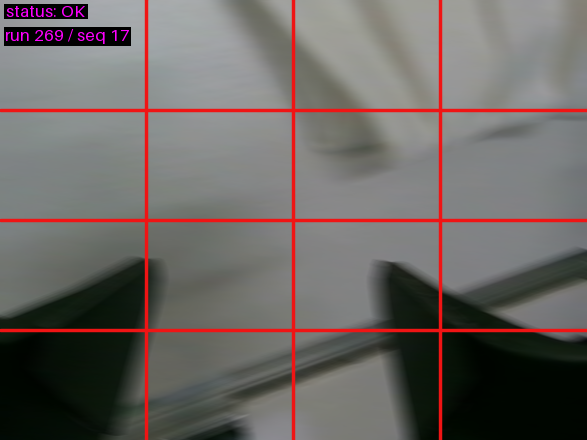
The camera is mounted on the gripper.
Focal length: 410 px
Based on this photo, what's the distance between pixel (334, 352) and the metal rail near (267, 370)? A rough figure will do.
around 0.06 m
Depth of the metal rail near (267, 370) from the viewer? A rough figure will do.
around 0.33 m
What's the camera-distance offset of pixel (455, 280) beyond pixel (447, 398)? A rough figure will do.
around 0.29 m
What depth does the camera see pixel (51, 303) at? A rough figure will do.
around 0.10 m
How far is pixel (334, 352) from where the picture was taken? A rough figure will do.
around 0.35 m
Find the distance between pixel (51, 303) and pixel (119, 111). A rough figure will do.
around 0.17 m
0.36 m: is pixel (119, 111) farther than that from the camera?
no
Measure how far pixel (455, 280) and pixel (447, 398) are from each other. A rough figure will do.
around 0.31 m
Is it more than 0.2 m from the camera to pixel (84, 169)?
yes
